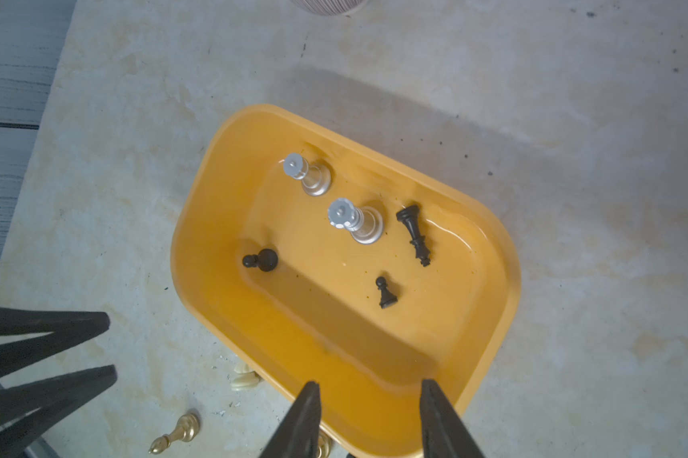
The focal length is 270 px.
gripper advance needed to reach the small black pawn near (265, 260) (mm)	152
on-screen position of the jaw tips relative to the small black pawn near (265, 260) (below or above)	below
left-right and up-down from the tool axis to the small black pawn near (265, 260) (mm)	102 to the left, 50 down
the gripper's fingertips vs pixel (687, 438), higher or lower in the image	higher
